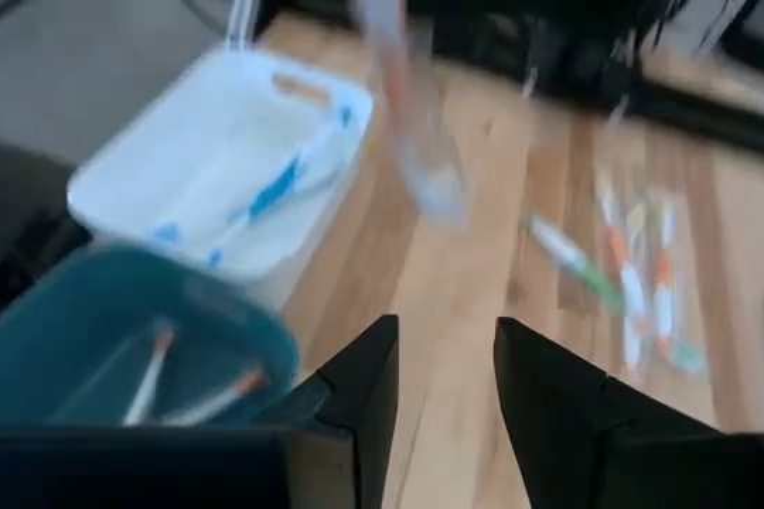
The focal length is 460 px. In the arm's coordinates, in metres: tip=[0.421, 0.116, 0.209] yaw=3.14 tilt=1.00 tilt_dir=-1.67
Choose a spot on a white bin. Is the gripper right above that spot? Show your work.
White bin: pixel (204, 147)
Where the gripper would land: (365, 491)
Gap right in the picture ≈ -0.153 m
Gap up in the picture ≈ 0.254 m
Picture right, in the arm's axes = (cos(yaw), sin(yaw)) = (cos(3.14), sin(3.14)) = (-1.000, 0.002)
Picture up, in the arm's axes = (-sin(yaw), cos(yaw)) = (-0.002, -1.000)
Move = gap right · picture right + gap up · picture up = -0.153 · (-1.000, 0.002) + 0.254 · (-0.002, -1.000) = (0.152, -0.254) m
Target = tip + move = (0.421, 0.116) + (0.152, -0.254) = (0.573, -0.138) m
Length of the move = √(0.152² + (-0.254)²) = 0.296 m
Lined up (within 0.02 m)? 0.296 ≥ 0.02, so no
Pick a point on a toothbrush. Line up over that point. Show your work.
Toothbrush: pixel (139, 410)
Where the gripper would land: (365, 491)
Gap right in the picture ≈ -0.139 m
Gap up in the picture ≈ 0.037 m
Picture right, in the arm's axes = (cos(yaw), sin(yaw)) = (cos(3.14), sin(3.14)) = (-1.000, 0.002)
Picture up, in the arm's axes = (-sin(yaw), cos(yaw)) = (-0.002, -1.000)
Move = gap right · picture right + gap up · picture up = -0.139 · (-1.000, 0.002) + 0.037 · (-0.002, -1.000) = (0.139, -0.037) m
Target = tip + move = (0.421, 0.116) + (0.139, -0.037) = (0.560, 0.079) m
Length of the move = √(0.139² + (-0.037)²) = 0.144 m
Lined up already (within 0.02 m)? 0.144 ≥ 0.02, so no
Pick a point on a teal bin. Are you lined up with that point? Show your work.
Teal bin: pixel (51, 365)
Where the gripper would land: (365, 491)
Gap right in the picture ≈ -0.186 m
Gap up in the picture ≈ 0.054 m
Picture right, in the arm's axes = (cos(yaw), sin(yaw)) = (cos(3.14), sin(3.14)) = (-1.000, 0.002)
Picture up, in the arm's axes = (-sin(yaw), cos(yaw)) = (-0.002, -1.000)
Move = gap right · picture right + gap up · picture up = -0.186 · (-1.000, 0.002) + 0.054 · (-0.002, -1.000) = (0.186, -0.054) m
Target = tip + move = (0.421, 0.116) + (0.186, -0.054) = (0.607, 0.062) m
Length of the move = √(0.186² + (-0.054)²) = 0.194 m
Lined up (within 0.02 m)? 0.194 ≥ 0.02, so no
